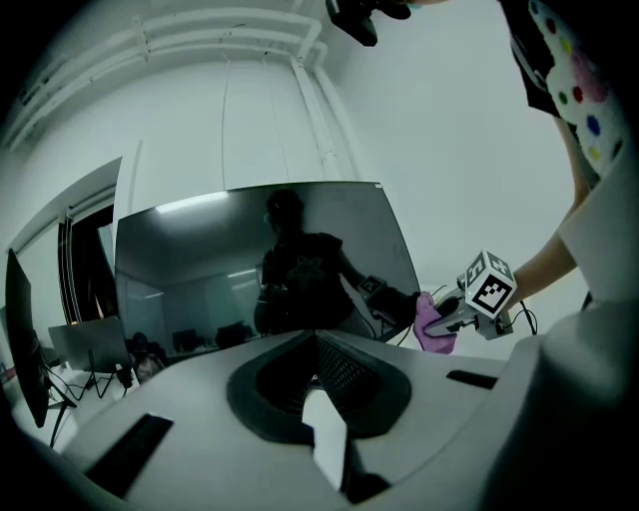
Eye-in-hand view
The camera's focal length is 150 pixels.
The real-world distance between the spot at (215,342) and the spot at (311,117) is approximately 1.121 m.
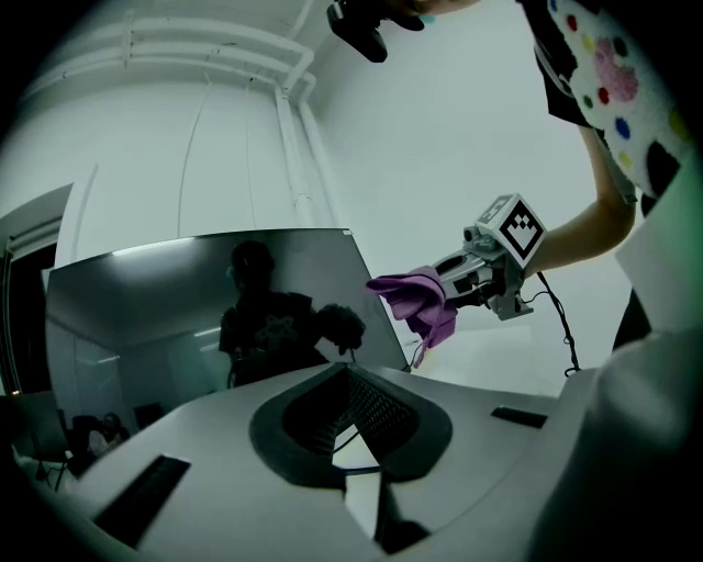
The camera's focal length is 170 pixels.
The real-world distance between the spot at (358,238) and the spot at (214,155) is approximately 0.916 m.
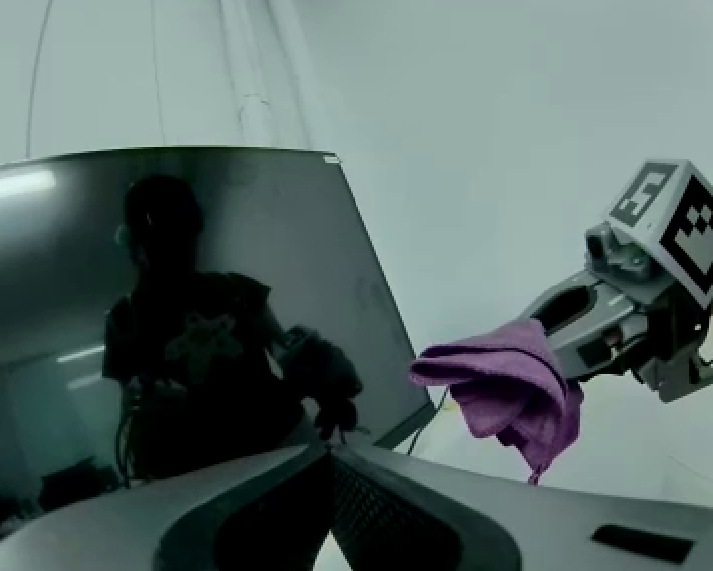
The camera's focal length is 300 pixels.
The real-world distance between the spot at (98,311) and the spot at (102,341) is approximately 0.023 m.
